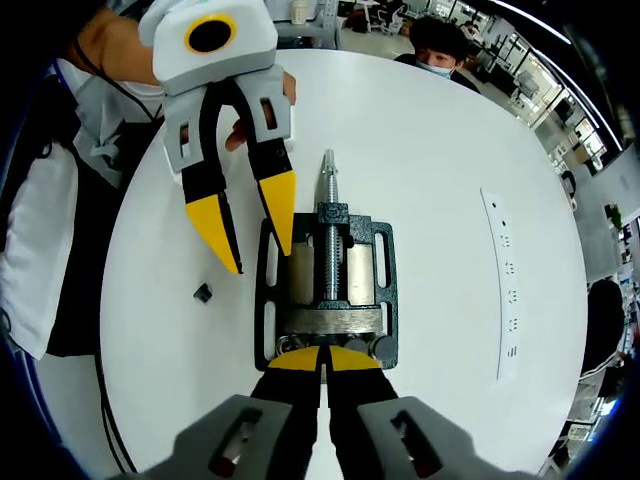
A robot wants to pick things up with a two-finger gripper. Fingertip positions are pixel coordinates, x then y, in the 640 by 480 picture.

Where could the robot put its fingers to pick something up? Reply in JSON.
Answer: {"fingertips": [[195, 283], [218, 306]]}

